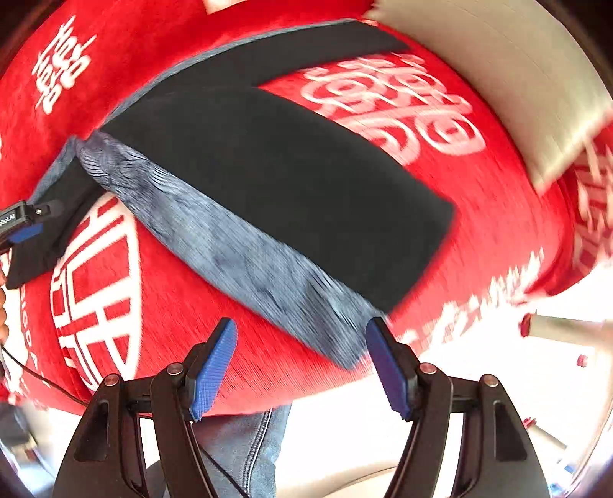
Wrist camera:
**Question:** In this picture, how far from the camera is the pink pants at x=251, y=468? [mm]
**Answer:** no pink pants in this image

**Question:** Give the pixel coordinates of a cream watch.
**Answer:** not in view

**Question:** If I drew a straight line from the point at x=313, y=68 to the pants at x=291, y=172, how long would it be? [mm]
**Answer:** about 145 millimetres

